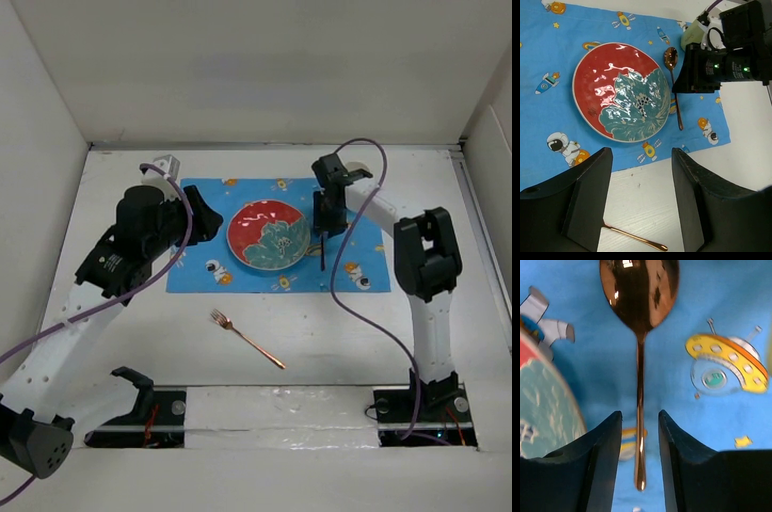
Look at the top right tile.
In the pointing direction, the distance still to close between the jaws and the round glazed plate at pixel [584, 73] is 9.8 inches.
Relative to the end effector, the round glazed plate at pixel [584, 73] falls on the left.
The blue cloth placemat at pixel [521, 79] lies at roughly 14.1 inches from the camera.
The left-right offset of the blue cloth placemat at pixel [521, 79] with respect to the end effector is 8.5 inches left.
